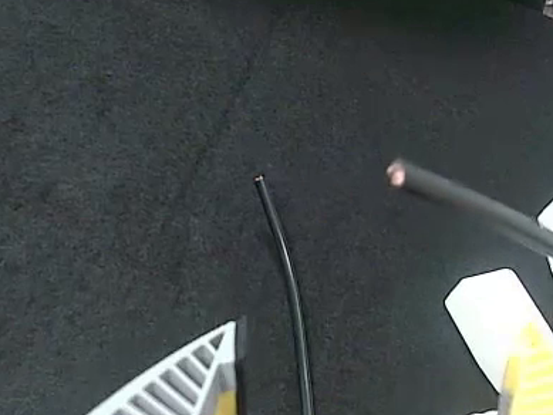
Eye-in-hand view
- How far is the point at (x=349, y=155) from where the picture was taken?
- 31.9 cm
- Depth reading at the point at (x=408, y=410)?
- 25.5 cm
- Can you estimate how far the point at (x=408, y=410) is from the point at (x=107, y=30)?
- 22.8 cm
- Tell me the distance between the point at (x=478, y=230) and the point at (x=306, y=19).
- 15.1 cm
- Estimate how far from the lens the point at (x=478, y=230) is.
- 31.2 cm
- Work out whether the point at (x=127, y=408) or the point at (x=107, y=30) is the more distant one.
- The point at (x=107, y=30)
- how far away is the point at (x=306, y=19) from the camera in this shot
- 36.4 cm
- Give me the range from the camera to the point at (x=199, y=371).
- 11.1 cm
